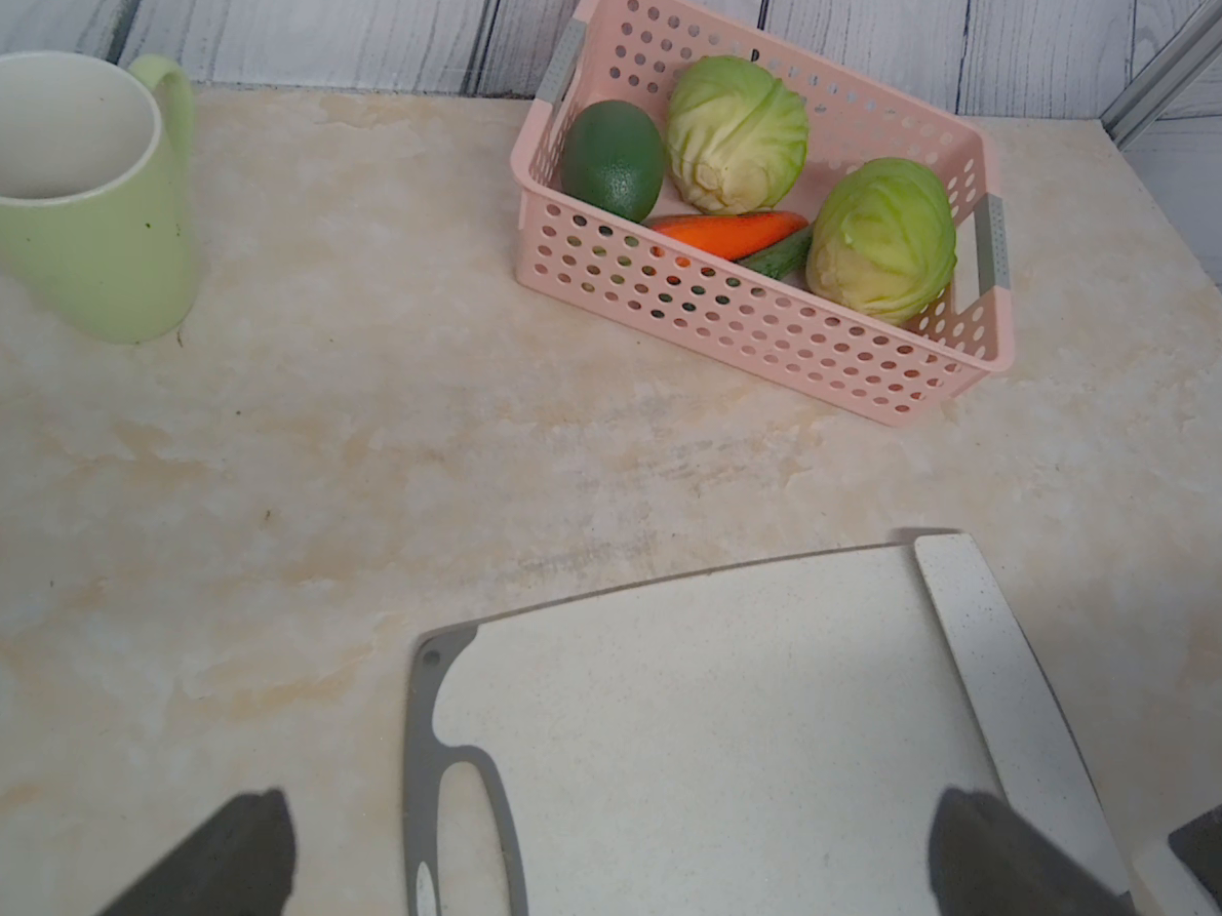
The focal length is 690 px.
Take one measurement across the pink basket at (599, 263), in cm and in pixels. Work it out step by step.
Actual span ≈ 20.8 cm
Edges: (720, 360), (838, 65)
Apparent span = √((838 − 720)² + (360 − 65)²) = 318 px
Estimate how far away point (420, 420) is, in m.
0.36
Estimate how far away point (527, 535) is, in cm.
34.4
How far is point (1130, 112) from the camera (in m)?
0.67
